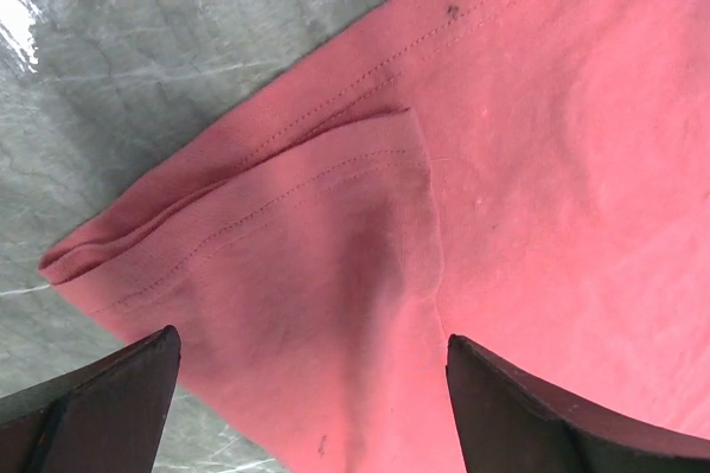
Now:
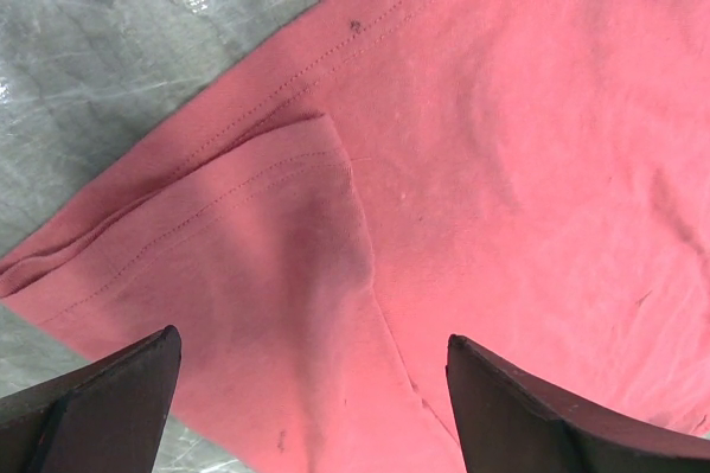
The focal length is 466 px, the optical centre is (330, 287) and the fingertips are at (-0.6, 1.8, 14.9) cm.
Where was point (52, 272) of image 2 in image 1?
[108, 261]
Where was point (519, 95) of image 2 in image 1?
[621, 96]
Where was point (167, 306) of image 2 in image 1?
[221, 303]
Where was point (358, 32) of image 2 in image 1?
[455, 18]
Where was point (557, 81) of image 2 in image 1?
[666, 82]
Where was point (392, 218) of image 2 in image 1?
[465, 224]
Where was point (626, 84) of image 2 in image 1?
out of view
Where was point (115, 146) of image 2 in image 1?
[182, 131]
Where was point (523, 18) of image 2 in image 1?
[641, 9]
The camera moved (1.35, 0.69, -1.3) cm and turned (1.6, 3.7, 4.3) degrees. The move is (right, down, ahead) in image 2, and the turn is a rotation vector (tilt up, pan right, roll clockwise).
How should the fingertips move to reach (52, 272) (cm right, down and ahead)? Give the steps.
In image 1: (108, 261)
Lens distortion: small
Corrected for the turn = (108, 261) rotated by (-1.6, -3.7, -4.3) degrees = (69, 292)
Parallax in y = 292 - 272 = 20 px
Pixels from centre = 292 - 287 = 5 px
Depth = (focal length * move down - pixels from centre * move ahead) / parallax = (466 * 0.69 - 5 * (-1.3)) / 20 = (321.54 - (-6.5)) / 20 = 328.04 / 20 = 16.4 cm
Right of the camera = (x - centre x) * depth / focal length = (52 - 330) * 16.4 / 466 = -9.8 cm
Down from the camera = (y - centre y) * depth / focal length = (272 - 287) * 16.4 / 466 = -0.5 cm
Offset = (right, down, depth) - fingertips = (-9.8, -0.5, 16.4) - (-0.6, 1.8, 14.9) = (-9.2, -2.3, 1.5) cm
Between the fingers? no
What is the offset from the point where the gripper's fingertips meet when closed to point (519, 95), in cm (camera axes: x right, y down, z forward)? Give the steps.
In image 1: (621, 96)
Lens distortion: small
Corrected for the turn = (621, 96) rotated by (-1.6, -3.7, -4.3) degrees = (564, 98)
Parallax in x = 564 - 519 = 45 px
Pixels from centre = 564 - 330 = 234 px
Depth = (focal length * move right - pixels from centre * move ahead) / parallax = (466 * 1.35 - 234 * (-1.3)) / 45 = (629.1 - (-304.2)) / 45 = 933.3 / 45 = 20.7 cm
Right of the camera = (x - centre x) * depth / focal length = (519 - 330) * 20.7 / 466 = 8.4 cm
Down from the camera = (y - centre y) * depth / focal length = (95 - 287) * 20.7 / 466 = -8.5 cm
Offset = (right, down, depth) - fingertips = (8.4, -8.5, 20.7) - (-0.6, 1.8, 14.9) = (9.0, -10.3, 5.8) cm
Between the fingers? no
